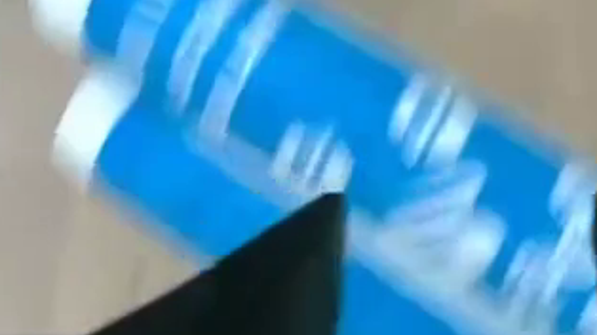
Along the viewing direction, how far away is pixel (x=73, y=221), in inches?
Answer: 11.7 inches
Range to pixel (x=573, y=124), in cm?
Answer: 28.6 centimeters
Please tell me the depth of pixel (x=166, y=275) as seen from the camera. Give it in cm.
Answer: 28.9 centimeters
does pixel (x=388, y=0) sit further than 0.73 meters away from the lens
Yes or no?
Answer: no
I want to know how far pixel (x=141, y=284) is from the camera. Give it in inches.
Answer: 11.4 inches
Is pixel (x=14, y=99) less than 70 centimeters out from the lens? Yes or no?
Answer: yes
